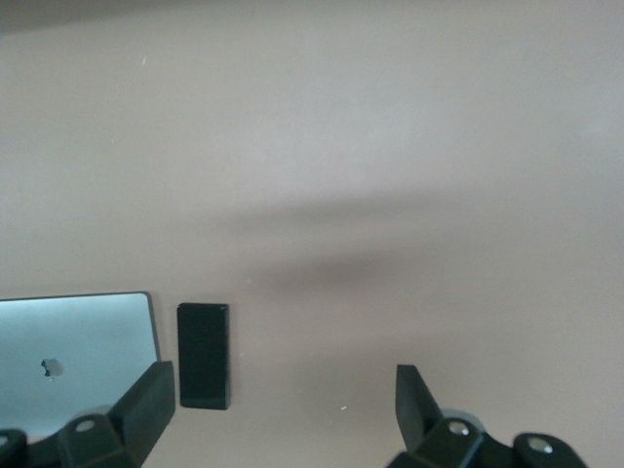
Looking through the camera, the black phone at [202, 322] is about 53 centimeters away.
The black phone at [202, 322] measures 7 centimeters across.
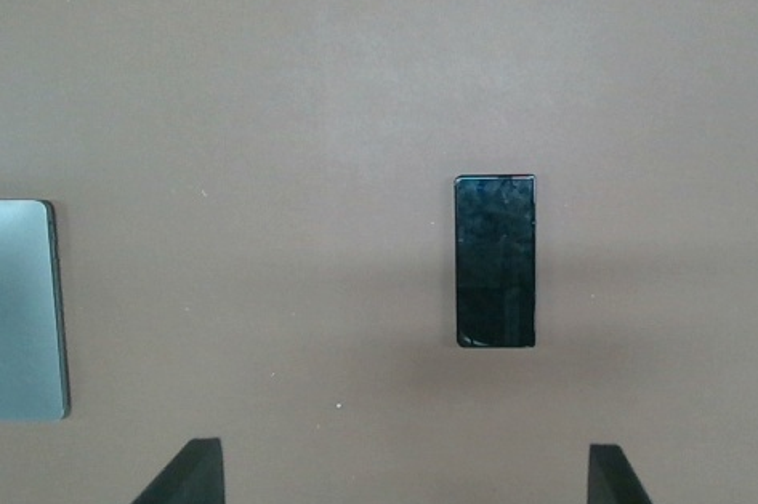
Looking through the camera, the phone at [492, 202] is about 56 centimeters away.
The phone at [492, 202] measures 7 centimeters across.
